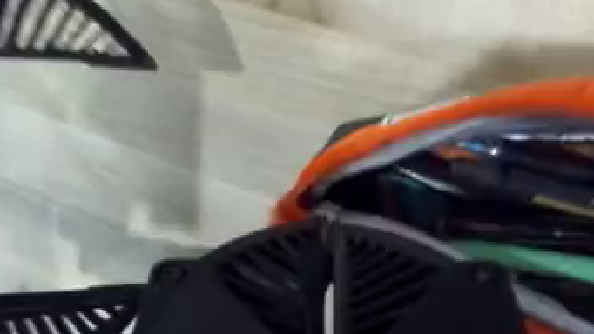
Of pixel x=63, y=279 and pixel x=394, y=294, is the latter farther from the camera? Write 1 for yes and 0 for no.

0

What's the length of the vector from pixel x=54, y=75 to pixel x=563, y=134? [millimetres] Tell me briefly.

approx 277 millimetres

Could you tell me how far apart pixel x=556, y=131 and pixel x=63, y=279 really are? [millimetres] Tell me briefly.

Around 290 millimetres, point to point.

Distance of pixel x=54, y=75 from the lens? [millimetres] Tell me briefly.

About 374 millimetres.

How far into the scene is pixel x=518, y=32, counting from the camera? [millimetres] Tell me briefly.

About 284 millimetres from the camera.

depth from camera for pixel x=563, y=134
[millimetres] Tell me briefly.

Around 250 millimetres.

